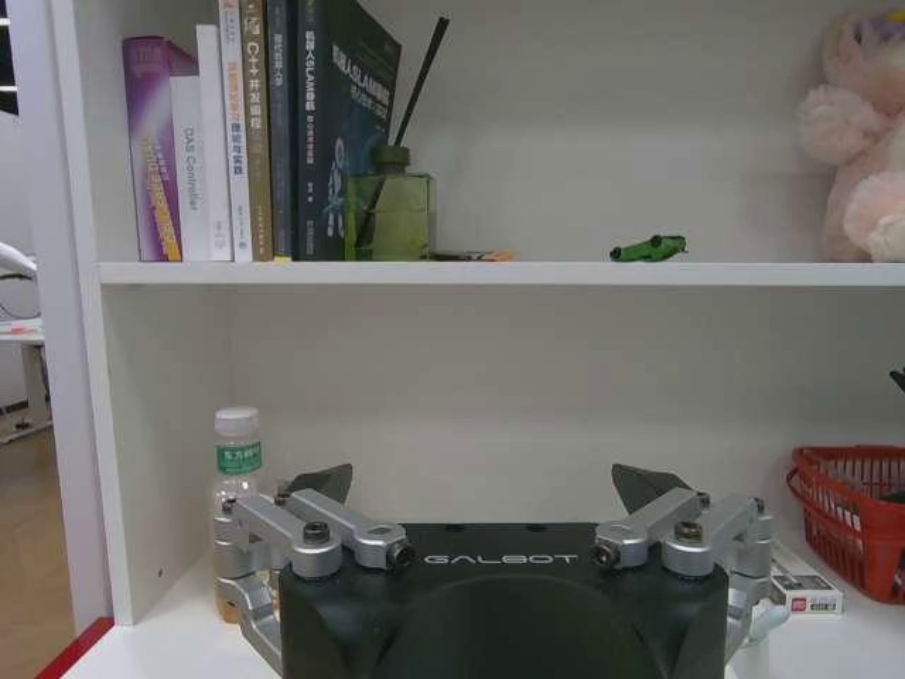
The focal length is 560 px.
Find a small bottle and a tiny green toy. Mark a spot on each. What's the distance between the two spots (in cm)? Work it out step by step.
Small bottle: at (390, 204), depth ≈ 57.4 cm
Tiny green toy: at (658, 248), depth ≈ 57.8 cm
Gap in the image plane ≈ 28.1 cm
Depth gap = 57.8 − 57.4 = 0.4 cm
Straight-line distance = √(gap in the image plane² + depth gap²) = √(28.1² + 0.4²) = 28.1 cm
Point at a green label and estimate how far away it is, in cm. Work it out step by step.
Location: (236, 460)
Edge pixels: (219, 461), (261, 456)
Apparent span = √((261 − 219)² + (461 − 456)²) = 42 px
Physical span ≈ 3.9 cm
Depth = focal length × physical span ÷ apparent span = 560 × 3.9 ÷ 42 = 52.0 cm
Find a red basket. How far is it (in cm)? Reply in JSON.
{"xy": [856, 529], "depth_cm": 57.3}
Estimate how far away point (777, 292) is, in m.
0.686
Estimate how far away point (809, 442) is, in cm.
71.4
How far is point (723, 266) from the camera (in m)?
0.450
